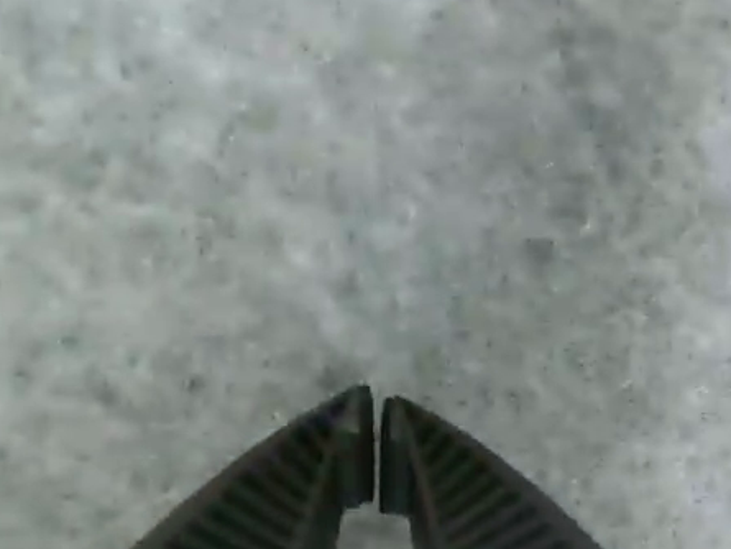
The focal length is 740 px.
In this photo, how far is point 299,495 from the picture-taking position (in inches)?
4.00

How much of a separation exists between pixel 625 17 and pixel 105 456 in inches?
4.80

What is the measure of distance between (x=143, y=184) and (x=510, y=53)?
69 mm

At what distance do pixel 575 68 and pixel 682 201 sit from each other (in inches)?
1.31

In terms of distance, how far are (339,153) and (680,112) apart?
0.224ft

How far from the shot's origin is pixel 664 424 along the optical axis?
14.1cm

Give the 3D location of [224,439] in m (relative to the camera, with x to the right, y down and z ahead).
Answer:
(-0.024, 0.028, 0.126)

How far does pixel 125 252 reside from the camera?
0.409 feet

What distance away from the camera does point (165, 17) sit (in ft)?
0.419

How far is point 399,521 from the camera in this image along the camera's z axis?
0.128 metres

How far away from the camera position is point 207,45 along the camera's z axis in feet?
0.422

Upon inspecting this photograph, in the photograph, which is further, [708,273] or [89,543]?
[708,273]

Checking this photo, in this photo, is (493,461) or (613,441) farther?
(613,441)

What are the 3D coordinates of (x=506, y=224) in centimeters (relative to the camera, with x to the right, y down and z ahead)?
(2.6, -0.9, 13.6)

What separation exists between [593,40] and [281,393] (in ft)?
0.287

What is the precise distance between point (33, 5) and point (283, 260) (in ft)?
0.185

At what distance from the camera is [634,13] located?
0.466 ft

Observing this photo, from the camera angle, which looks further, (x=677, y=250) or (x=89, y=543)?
(x=677, y=250)

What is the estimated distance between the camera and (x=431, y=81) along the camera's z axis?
0.134 m

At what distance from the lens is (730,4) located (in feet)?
0.479

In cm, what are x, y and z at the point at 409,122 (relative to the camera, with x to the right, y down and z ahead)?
(0.8, -2.7, 13.3)
